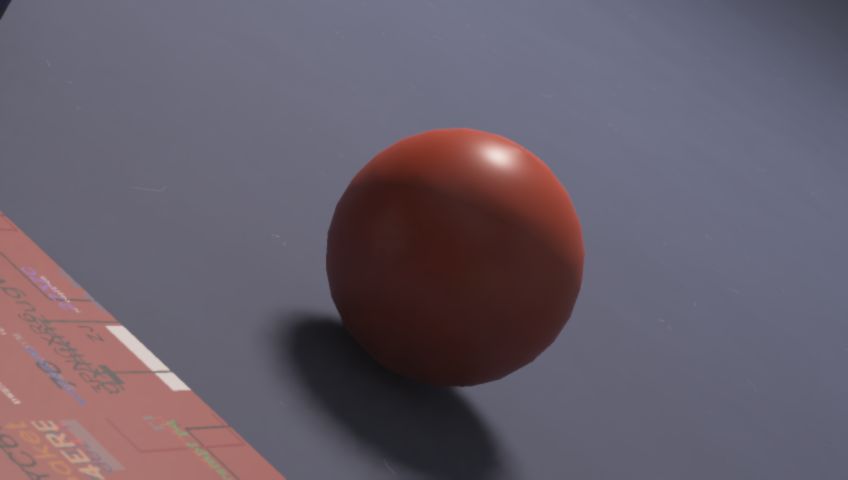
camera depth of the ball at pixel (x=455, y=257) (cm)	44.4
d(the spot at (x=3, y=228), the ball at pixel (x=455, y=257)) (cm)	12.5
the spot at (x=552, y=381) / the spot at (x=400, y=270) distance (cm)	9.9
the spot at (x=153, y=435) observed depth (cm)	30.6
